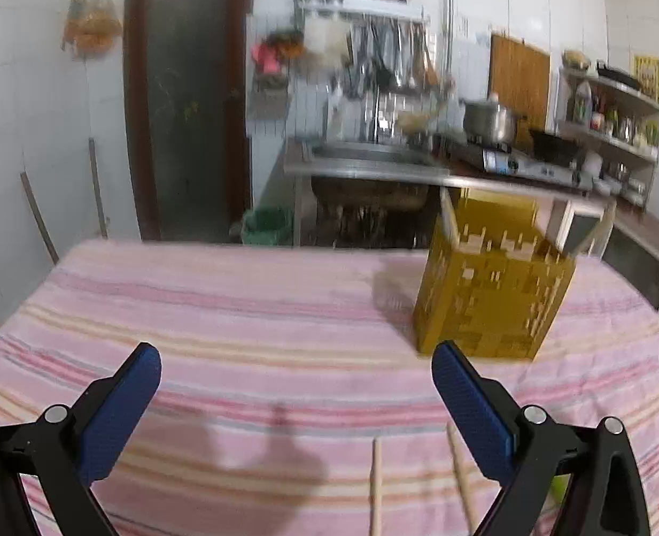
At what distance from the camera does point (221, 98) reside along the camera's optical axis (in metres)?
1.35

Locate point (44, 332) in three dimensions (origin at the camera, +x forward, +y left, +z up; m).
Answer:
(0.274, 0.328, -0.081)

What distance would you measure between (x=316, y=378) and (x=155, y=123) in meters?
1.59

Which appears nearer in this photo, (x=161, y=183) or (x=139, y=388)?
(x=139, y=388)

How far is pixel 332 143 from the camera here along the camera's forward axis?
4.417 feet

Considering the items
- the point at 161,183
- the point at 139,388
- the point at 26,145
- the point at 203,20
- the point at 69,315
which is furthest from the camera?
the point at 161,183

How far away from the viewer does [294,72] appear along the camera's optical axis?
51.23 inches

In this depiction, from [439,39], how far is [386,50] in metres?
0.31

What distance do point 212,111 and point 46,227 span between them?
95.8 cm

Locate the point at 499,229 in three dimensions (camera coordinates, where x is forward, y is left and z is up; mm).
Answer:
(343, -196, 42)

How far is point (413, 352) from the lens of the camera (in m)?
0.34

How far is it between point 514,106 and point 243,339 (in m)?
1.82

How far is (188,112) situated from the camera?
4.482 feet

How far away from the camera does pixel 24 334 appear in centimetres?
25.9

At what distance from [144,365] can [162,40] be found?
1.70 m

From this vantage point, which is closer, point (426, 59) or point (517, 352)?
point (517, 352)

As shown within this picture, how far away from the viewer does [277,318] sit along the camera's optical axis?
37.1 cm

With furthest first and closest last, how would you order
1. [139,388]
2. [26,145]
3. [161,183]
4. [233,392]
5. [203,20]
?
[161,183], [203,20], [26,145], [233,392], [139,388]

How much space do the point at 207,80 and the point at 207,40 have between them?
203 mm

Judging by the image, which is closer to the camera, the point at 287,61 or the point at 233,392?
the point at 233,392

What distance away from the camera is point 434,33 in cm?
124.0

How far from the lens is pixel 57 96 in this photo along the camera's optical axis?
3.163 feet

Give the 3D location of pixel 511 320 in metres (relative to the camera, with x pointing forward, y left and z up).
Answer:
(0.311, -0.195, -0.056)
